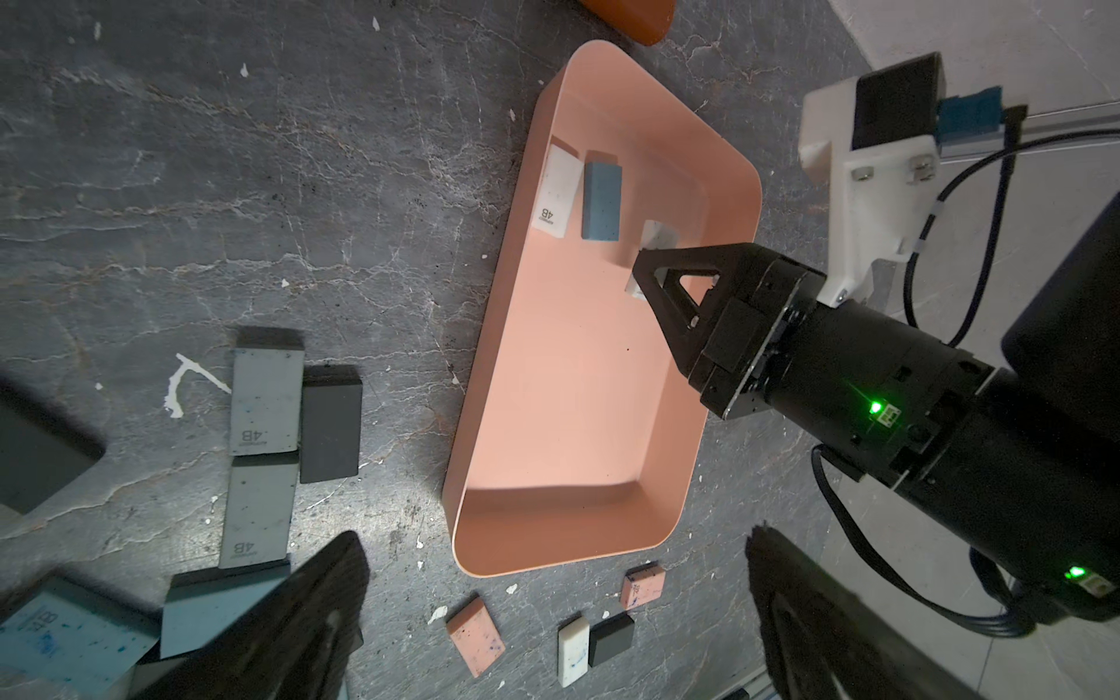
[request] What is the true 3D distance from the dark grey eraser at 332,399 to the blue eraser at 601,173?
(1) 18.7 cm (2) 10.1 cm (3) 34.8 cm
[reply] 1
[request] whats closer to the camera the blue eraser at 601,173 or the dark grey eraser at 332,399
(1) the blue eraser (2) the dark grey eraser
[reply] 2
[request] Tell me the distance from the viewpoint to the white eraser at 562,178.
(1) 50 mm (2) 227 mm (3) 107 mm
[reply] 2
